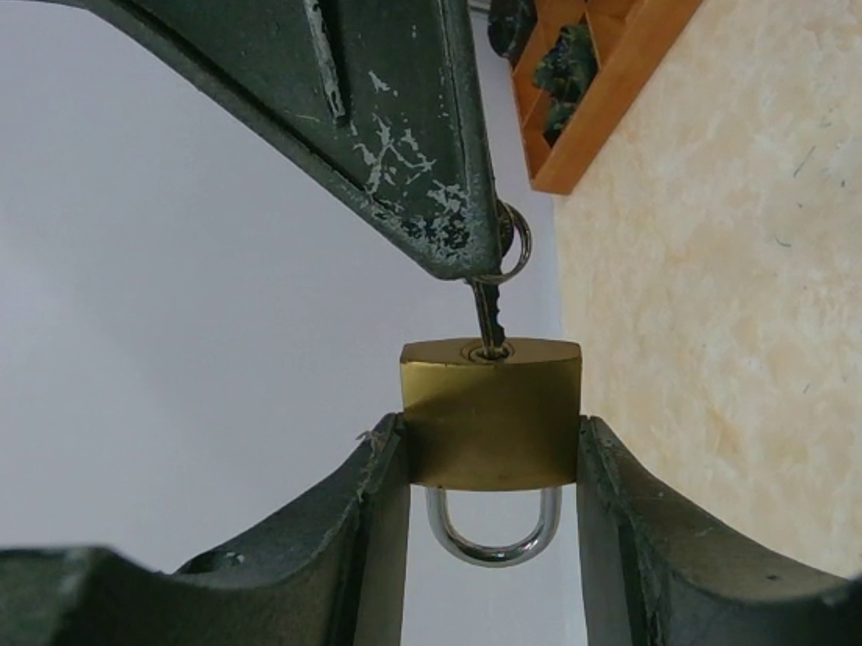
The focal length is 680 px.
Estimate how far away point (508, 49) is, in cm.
79.9
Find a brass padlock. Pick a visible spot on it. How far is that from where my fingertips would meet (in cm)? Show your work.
Where the fingertips would meet: at (496, 436), depth ≈ 14.9 cm
Brass padlock: at (487, 409), depth ≈ 13.5 cm
Forward = object depth - fingertip depth = 13.5 - 14.9 = -1.4 cm
Right of the fingertips ≈ -0.2 cm
Down from the fingertips ≈ -0.7 cm
Total distance = √(forward² + right² + down²) = √((-1.4)² + (-0.2)² + (-0.7)²) = 1.6 cm
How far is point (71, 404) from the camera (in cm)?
61.8
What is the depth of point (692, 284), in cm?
56.1
